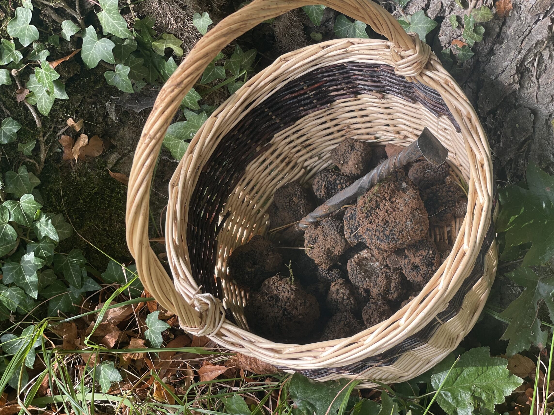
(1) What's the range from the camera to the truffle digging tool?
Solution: Around 48.5 cm.
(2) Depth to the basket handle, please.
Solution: Around 38.2 cm.
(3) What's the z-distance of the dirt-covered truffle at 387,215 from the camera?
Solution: Around 48.1 cm.
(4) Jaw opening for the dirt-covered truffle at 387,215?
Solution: Around 7.2 cm.
